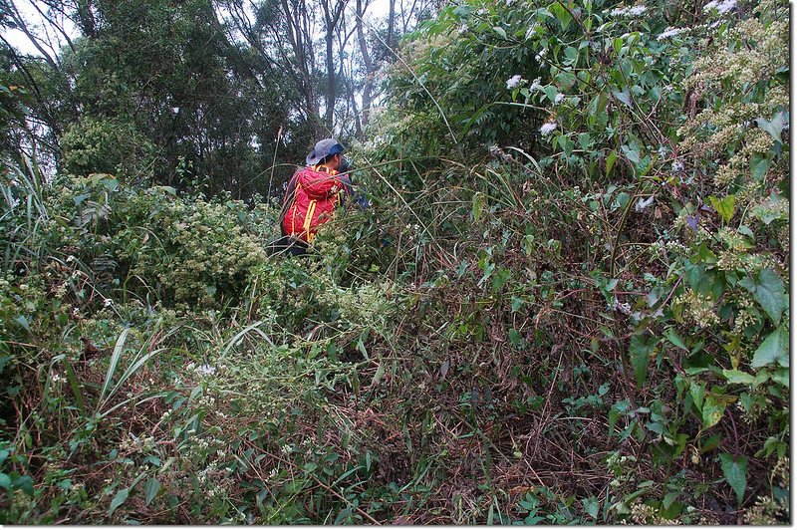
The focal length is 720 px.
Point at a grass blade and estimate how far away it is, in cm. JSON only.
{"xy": [114, 363], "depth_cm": 239.7}
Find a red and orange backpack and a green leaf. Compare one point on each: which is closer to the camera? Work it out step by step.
Red and orange backpack: at (312, 201), depth ≈ 420.7 cm
Green leaf: at (768, 293), depth ≈ 164.8 cm
Depths: 164.8 < 420.7
Answer: green leaf
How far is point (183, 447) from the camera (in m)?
2.185
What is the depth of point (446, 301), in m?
2.597
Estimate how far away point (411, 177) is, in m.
3.688
